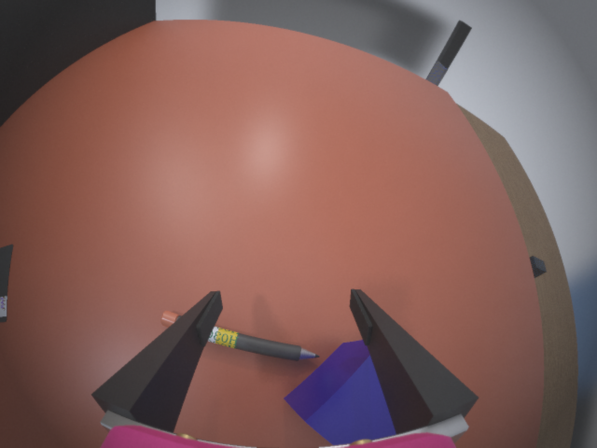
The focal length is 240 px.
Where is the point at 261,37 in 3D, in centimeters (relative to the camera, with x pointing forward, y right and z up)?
(47.9, -9.7, 48.7)

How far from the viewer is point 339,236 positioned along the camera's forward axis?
21.3 cm

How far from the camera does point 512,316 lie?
0.210 meters

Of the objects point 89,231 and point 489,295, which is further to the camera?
point 489,295

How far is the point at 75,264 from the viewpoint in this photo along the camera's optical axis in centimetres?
13.8

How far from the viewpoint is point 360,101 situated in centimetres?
37.0

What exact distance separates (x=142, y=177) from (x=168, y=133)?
7.2 centimetres

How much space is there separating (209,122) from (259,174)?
0.105m

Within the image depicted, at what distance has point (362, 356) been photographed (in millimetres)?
112

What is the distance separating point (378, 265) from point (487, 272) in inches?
7.11

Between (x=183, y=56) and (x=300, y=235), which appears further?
(x=183, y=56)

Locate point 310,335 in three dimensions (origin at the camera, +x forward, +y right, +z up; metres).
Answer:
(0.163, 0.009, -0.083)

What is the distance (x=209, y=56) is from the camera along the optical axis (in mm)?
366

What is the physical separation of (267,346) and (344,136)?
26.5 cm

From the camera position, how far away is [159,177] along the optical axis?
20.2 centimetres

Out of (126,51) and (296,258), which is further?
(126,51)

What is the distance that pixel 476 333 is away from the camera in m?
0.189
